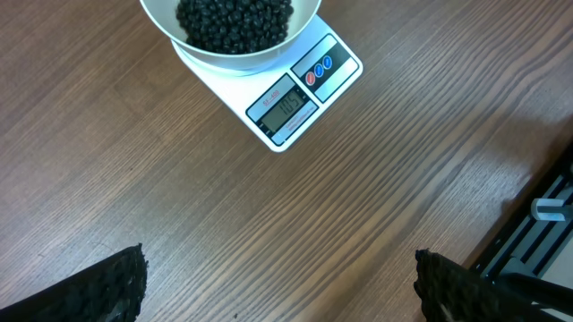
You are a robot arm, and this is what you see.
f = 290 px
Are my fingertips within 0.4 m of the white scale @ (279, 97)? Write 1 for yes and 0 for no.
1
